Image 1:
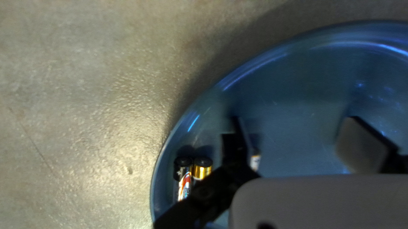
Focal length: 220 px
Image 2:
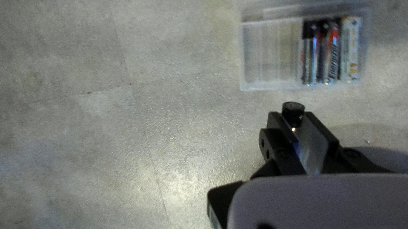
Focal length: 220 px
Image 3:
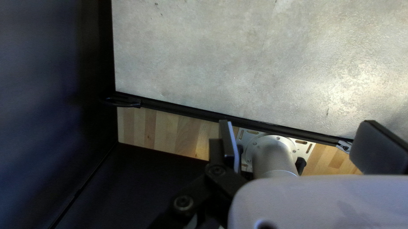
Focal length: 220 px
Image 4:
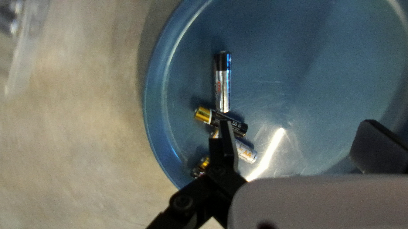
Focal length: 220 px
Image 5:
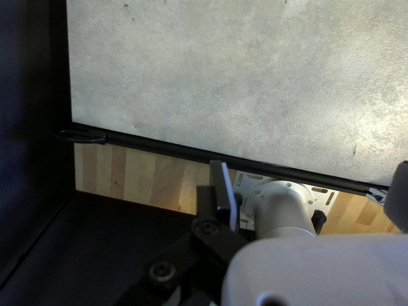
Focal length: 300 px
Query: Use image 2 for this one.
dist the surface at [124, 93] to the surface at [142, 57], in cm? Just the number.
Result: 4.5
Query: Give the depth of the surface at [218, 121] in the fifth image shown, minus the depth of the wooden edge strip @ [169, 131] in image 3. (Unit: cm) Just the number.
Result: -7.9
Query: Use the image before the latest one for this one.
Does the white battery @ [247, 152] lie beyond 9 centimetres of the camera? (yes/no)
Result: Yes
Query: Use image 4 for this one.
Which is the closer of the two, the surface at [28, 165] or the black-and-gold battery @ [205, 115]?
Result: black-and-gold battery @ [205, 115]
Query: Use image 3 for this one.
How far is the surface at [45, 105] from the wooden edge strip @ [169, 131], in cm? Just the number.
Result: 29.0
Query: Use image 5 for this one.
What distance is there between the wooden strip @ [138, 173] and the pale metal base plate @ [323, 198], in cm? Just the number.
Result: 34.6
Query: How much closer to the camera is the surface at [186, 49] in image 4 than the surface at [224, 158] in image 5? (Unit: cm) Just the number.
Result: 34.1
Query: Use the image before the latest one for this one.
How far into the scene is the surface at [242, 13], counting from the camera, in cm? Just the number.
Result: 17.4
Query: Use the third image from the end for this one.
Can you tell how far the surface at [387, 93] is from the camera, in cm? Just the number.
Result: 45.2
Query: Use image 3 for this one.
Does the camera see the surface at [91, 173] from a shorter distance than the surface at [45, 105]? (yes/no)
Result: No
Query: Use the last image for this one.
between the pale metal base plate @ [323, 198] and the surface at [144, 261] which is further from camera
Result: surface at [144, 261]
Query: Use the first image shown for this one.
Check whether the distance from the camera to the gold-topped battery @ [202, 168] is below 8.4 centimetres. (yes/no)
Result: No
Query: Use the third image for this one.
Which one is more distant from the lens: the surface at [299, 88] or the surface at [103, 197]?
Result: surface at [103, 197]
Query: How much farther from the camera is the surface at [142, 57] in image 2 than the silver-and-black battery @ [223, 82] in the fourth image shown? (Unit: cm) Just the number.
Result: 4.4
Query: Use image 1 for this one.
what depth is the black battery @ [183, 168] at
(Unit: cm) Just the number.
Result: 15.4
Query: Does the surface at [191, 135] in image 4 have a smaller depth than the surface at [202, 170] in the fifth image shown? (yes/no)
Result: Yes
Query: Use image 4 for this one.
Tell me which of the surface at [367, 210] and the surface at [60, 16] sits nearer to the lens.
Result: surface at [367, 210]
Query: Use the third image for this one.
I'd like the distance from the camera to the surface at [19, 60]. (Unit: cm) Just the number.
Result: 41.3
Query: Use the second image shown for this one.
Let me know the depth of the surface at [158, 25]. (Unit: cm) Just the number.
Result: 21.8
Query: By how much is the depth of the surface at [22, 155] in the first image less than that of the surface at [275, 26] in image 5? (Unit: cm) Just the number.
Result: 26.0
